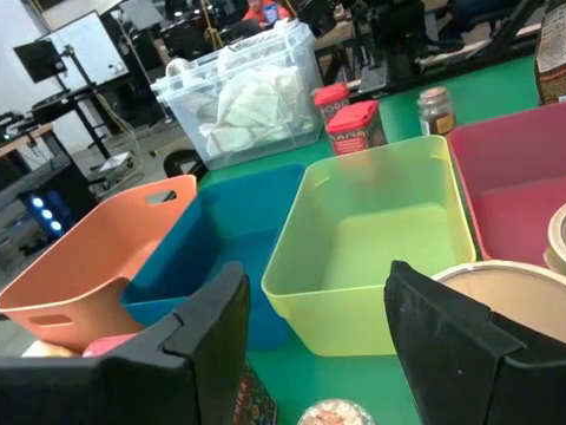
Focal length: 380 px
<question>If the gripper swept sideways toward the red lid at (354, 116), which of its sides, left or right, would the gripper reach last, as seen from the camera?
A) right
B) left</question>
<answer>A) right</answer>
<question>If the gripper closed right now aiming at the red lid, on which side of the red lid, from the camera's view, would the gripper close, left or right?
A) right
B) left</question>
<answer>B) left</answer>
